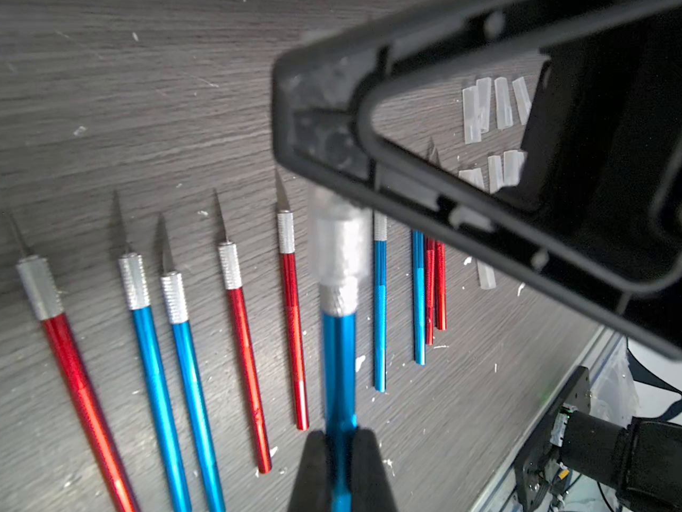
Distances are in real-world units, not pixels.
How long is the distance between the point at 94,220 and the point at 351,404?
11.7 cm

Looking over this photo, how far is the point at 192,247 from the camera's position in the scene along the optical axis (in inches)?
6.22

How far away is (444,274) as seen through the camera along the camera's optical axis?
0.27 meters

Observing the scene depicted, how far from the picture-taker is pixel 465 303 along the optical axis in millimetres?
304

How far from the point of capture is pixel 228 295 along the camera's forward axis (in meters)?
0.17

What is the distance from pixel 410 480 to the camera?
0.27m

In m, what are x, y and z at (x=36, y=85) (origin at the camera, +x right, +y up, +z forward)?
(-0.105, 0.055, 0.120)

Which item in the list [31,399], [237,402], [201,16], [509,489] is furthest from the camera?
[509,489]

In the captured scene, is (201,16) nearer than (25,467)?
No

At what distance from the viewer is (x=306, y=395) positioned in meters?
0.20

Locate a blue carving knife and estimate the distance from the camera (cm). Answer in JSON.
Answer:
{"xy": [338, 364], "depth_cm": 8.4}

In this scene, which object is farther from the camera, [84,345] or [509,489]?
[509,489]

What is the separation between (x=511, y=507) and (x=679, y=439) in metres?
0.17

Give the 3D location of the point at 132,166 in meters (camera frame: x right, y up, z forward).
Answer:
(-0.084, 0.034, 0.141)

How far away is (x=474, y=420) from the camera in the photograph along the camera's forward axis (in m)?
0.33

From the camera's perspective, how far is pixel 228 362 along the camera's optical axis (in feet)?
0.57

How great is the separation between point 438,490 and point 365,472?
268 millimetres

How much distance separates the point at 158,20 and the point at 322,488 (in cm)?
16.7

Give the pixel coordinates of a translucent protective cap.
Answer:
(338, 239)
